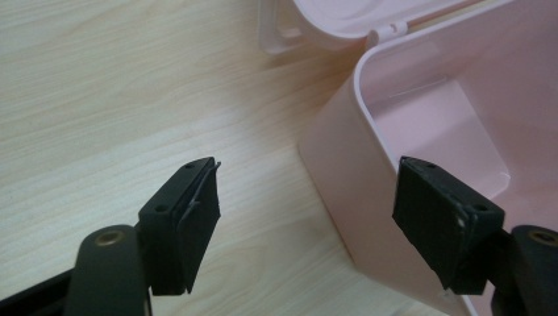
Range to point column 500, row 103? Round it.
Maybe 29 cm.
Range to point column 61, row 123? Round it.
Maybe 22 cm.
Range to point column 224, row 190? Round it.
Maybe 24 cm.
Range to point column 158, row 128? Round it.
Maybe 24 cm.
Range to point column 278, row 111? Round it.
Maybe 27 cm.
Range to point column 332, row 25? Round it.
Maybe 17 cm.
